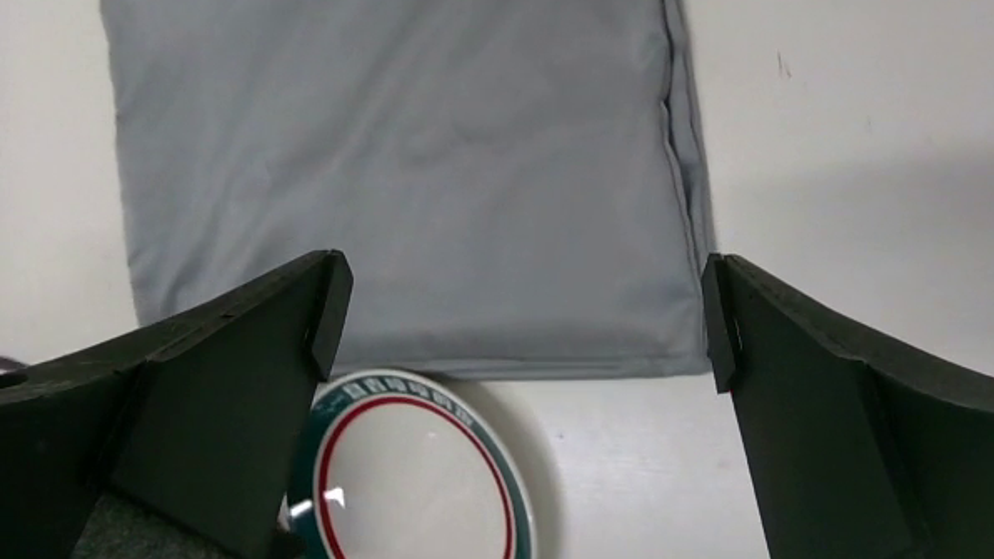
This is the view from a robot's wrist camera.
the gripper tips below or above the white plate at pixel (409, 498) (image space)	Above.
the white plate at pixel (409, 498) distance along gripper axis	1.7 inches.
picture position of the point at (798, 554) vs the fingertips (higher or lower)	Lower.
